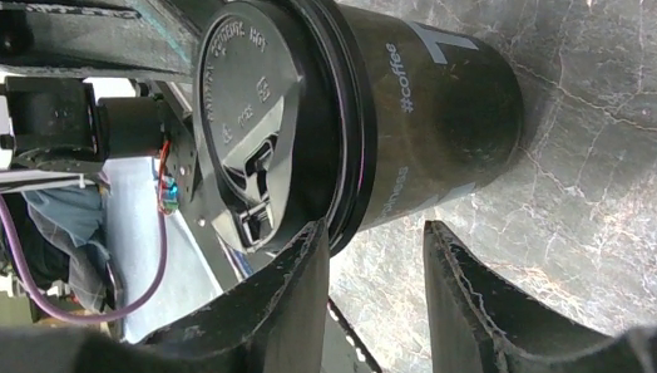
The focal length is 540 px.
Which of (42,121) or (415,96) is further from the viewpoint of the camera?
(42,121)

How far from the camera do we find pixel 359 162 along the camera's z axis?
153mm

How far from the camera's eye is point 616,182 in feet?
0.588

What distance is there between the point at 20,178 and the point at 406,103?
77.6 cm

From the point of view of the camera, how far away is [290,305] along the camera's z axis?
3.51 inches

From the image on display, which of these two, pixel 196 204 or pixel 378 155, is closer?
pixel 378 155

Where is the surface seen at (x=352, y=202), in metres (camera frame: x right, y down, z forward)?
(0.007, 0.005, 0.155)

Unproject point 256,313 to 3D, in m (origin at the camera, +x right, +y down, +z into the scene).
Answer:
(-0.011, 0.019, 0.086)

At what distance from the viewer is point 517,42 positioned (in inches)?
8.14

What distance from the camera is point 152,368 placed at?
4.4 centimetres

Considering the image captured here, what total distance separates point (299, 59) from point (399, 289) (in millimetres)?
171

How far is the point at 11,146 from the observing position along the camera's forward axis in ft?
1.586

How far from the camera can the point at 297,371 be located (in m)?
0.094

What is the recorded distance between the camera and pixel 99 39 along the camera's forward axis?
205 mm

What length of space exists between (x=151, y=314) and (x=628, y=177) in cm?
68.7

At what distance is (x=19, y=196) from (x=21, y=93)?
473 mm

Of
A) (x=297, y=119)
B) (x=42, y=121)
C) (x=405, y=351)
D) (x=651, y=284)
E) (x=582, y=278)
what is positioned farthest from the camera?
(x=42, y=121)

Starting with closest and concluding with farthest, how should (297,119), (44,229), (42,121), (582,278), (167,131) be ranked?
(297,119)
(582,278)
(42,121)
(167,131)
(44,229)

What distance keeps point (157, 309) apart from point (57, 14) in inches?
22.35

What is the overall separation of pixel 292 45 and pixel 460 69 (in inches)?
2.58

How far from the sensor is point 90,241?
0.919 m

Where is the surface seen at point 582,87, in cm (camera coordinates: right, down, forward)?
(9.1, -3.6, 18.5)

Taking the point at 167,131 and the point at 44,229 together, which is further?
the point at 44,229
